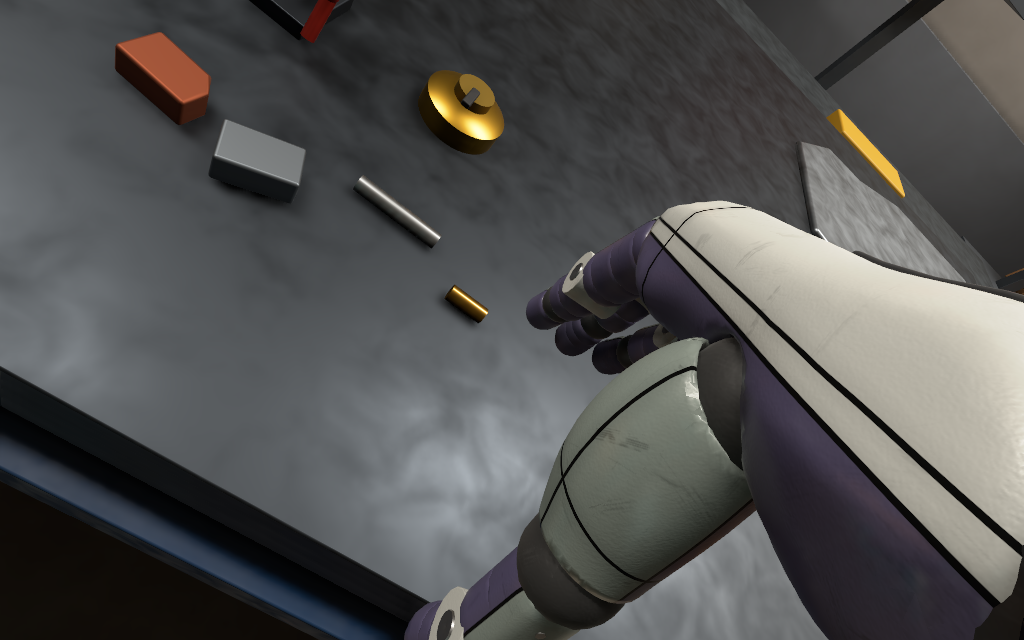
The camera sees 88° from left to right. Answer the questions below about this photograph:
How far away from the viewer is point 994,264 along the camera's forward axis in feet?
10.993

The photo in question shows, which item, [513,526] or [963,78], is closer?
[513,526]

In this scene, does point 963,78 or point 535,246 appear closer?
point 535,246

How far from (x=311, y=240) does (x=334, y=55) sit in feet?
0.761

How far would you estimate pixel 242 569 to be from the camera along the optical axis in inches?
14.89

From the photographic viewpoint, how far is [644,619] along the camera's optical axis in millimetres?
453

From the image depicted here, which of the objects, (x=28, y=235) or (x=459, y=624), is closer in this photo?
(x=459, y=624)

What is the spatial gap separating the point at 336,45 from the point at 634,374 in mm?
583

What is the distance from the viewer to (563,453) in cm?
9.5

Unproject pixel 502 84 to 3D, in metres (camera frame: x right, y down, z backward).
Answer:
(-0.012, -0.305, -0.695)

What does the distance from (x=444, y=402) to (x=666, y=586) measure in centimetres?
26.3

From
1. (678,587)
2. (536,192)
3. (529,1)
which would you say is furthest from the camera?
(529,1)

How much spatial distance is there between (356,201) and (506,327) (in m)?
0.178

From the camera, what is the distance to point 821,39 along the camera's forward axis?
2.813m

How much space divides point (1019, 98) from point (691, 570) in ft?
11.962

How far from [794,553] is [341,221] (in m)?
0.448

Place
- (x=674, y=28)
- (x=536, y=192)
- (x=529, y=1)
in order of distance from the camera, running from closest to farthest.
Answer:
(x=536, y=192) < (x=529, y=1) < (x=674, y=28)

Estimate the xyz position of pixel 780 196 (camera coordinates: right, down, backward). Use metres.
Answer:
(0.550, -0.253, -1.098)

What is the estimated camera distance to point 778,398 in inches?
2.58

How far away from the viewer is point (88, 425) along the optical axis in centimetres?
31.2

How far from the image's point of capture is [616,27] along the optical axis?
1002 mm

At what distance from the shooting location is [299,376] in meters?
0.379

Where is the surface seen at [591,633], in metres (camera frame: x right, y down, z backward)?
(0.062, 0.245, -0.419)
